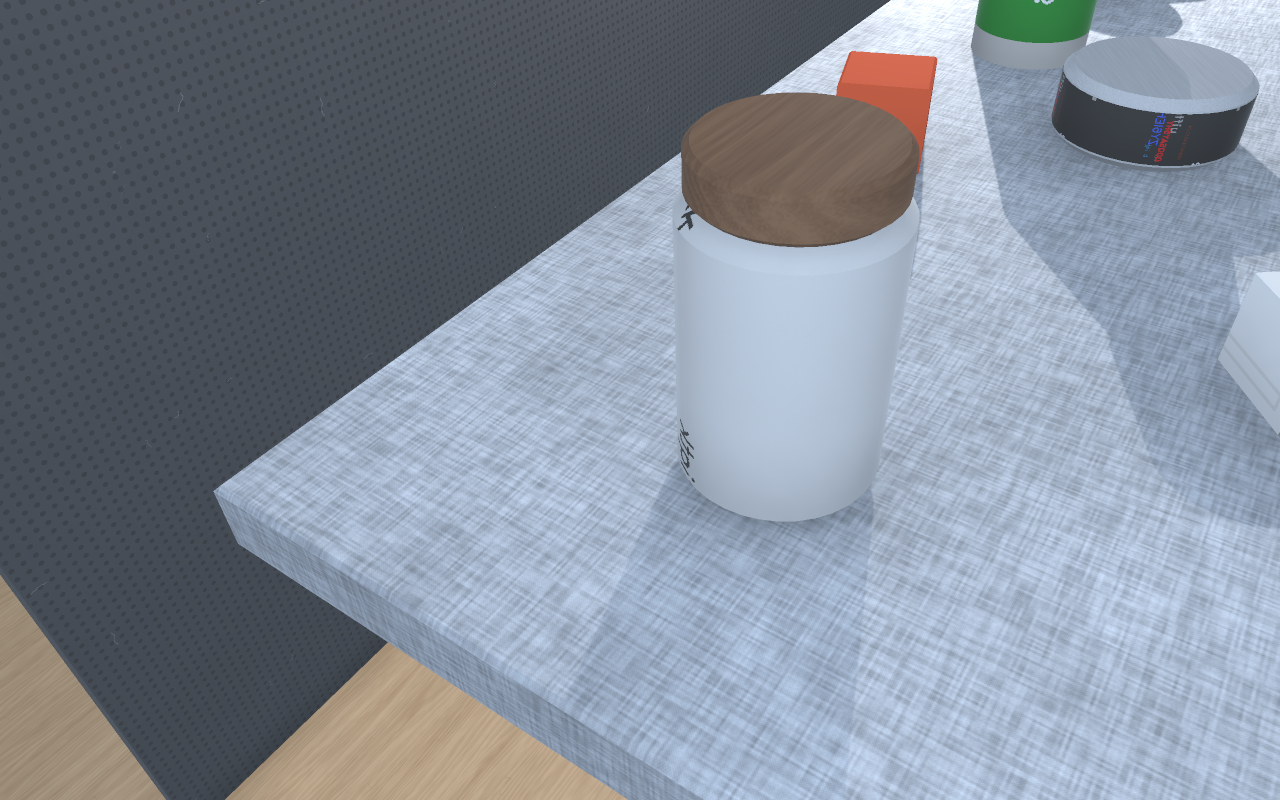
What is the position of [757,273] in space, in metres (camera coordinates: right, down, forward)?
(0.028, -0.031, 0.232)

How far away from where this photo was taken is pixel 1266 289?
31.4cm

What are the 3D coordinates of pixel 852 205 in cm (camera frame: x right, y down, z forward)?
(4.9, -4.5, 22.2)

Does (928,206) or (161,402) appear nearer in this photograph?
(928,206)

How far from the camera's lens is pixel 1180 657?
25.2cm

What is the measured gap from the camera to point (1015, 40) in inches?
21.20

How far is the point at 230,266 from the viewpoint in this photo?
71.1cm

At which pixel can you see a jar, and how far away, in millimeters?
(790, 298), 234 millimeters

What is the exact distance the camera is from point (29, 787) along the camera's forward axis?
0.928 meters

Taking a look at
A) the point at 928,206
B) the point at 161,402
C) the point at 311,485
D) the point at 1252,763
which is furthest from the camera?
the point at 161,402

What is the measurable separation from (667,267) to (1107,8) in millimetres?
403

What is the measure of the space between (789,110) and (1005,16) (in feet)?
1.162

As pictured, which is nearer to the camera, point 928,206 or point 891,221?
point 891,221

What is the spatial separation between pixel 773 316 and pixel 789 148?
41 mm

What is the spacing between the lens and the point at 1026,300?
376 millimetres

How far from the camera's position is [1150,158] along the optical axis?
44.2cm

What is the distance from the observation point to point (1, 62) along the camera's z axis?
54.1 cm

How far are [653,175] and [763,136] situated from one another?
23.0 centimetres
